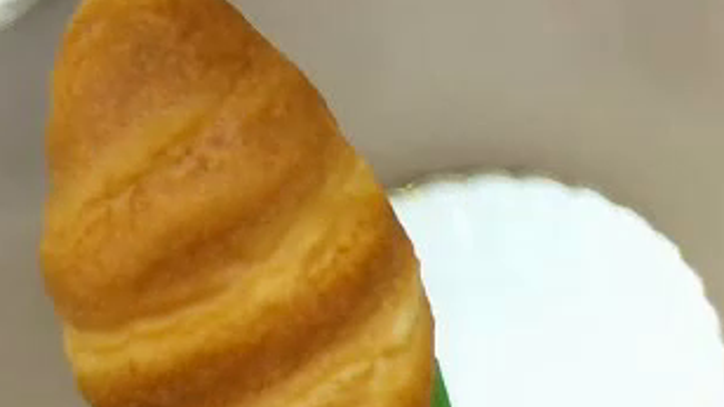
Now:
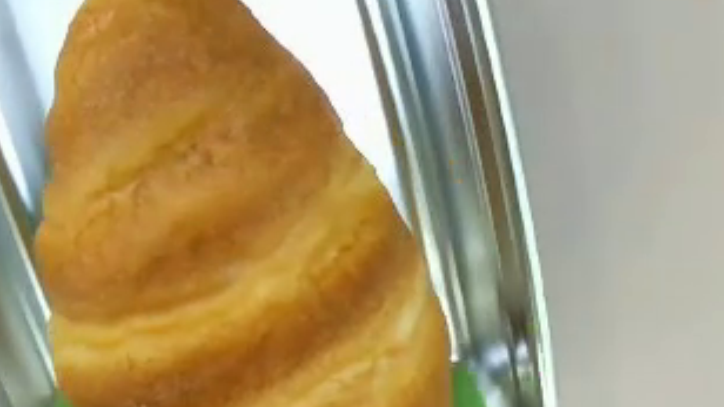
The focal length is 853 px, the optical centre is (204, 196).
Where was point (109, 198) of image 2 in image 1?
moved
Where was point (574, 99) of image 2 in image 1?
out of view
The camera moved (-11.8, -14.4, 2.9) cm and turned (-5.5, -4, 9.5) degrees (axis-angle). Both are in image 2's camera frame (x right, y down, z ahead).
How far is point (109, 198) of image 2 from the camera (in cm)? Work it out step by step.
In image 1: it moved, so can't triangulate
Depth by eye ~ 10.9 cm
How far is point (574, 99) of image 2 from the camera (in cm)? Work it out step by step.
In image 1: out of view, so can't triangulate
Depth by eye ~ 21.6 cm
